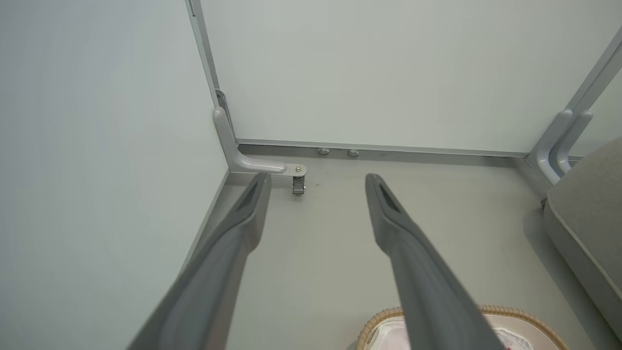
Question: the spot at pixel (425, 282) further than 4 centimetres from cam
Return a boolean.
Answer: true

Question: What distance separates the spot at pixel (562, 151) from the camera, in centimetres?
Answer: It's 70.0 centimetres away.

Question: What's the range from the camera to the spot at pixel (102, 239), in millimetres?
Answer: It's roughly 261 millimetres from the lens.

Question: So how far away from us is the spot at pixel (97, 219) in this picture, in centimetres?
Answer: The spot at pixel (97, 219) sits about 25.4 centimetres away.

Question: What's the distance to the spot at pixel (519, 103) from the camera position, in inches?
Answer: Looks like 24.5 inches.

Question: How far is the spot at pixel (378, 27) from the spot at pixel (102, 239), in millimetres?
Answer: Approximately 609 millimetres.

